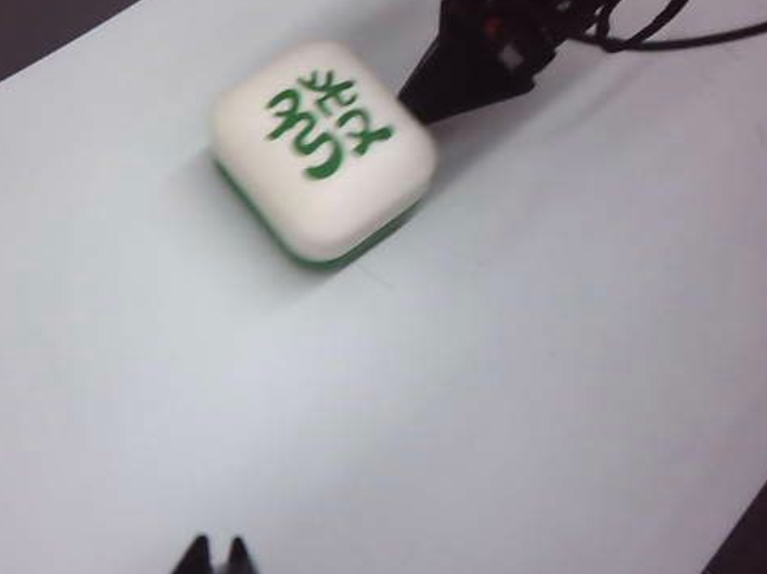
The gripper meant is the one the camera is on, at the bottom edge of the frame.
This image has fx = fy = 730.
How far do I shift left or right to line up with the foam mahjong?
Roughly 1.0 inches to the right for the foam mahjong.
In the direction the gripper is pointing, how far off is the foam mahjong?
It's 10.5 inches.
